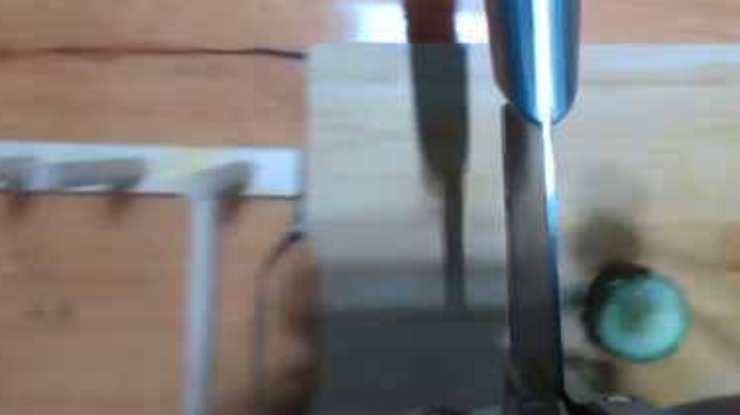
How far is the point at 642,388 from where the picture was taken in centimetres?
36.3

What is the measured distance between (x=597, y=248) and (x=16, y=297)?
24.3 centimetres

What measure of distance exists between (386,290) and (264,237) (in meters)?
0.057

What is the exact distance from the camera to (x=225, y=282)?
37.8cm

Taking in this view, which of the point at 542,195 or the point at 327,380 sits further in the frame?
the point at 327,380

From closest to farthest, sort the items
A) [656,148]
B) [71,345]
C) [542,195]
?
[542,195], [656,148], [71,345]

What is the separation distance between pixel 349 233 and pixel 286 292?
0.041 m

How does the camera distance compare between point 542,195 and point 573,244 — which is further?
point 573,244

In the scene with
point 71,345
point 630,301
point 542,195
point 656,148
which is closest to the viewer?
point 542,195

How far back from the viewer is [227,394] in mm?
380

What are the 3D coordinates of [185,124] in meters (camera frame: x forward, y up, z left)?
(0.377, 0.035, 0.078)

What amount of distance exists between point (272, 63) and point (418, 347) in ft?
0.436

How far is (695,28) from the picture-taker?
0.372m

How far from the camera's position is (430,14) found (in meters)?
0.373

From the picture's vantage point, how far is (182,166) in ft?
1.198

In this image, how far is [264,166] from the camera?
1.176ft

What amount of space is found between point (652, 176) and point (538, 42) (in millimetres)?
197

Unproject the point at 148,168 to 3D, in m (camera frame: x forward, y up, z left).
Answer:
(0.367, 0.016, 0.091)

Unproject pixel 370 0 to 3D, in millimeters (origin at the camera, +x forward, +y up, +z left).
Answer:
(373, 87, 0)

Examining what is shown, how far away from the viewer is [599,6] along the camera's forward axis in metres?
0.372

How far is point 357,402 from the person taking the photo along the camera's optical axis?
36.5 cm

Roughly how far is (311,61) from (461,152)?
0.232 feet
